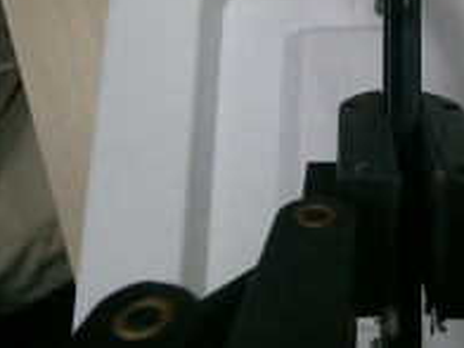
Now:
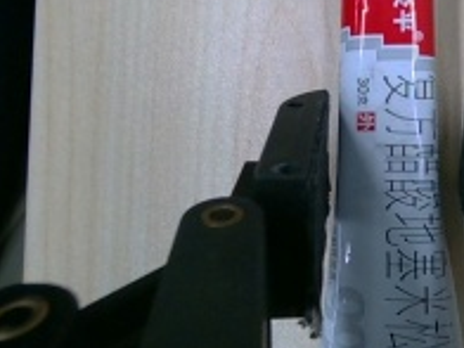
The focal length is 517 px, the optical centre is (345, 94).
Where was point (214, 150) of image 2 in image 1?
[80, 3]
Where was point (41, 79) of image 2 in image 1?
[6, 2]
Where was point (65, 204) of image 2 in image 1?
[28, 39]
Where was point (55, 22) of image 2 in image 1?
out of view
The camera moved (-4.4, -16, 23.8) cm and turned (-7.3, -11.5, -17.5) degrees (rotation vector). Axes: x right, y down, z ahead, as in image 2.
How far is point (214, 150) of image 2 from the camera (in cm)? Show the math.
Same point in image 1: (80, 3)
Lens distortion: small
With the camera's turn undone = (80, 3) rotated by (7.3, 11.5, 17.5) degrees = (238, -116)
Parallax in y = -116 − 150 = -266 px
Pixels from centre = -116 − 94 = -210 px
Depth = (focal length × move down − pixels from centre × move ahead) ÷ parallax = (517 × (-16) − (-210) × 23.8) ÷ (-266) = (-8272 − (-4998)) ÷ (-266) = -3274 ÷ (-266) = 12.3 cm
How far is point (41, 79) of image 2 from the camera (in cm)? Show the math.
Same point in image 1: (6, 2)
Lens distortion: small
With the camera's turn undone = (6, 2) rotated by (7.3, 11.5, 17.5) degrees = (176, -133)
Parallax in y = -133 − 79 = -212 px
Pixels from centre = -133 − 94 = -227 px
Depth = (focal length × move down − pixels from centre × move ahead) ÷ parallax = (517 × (-16) − (-227) × 23.8) ÷ (-212) = (-8272 − (-5402.6)) ÷ (-212) = -2869.4 ÷ (-212) = 13.5 cm
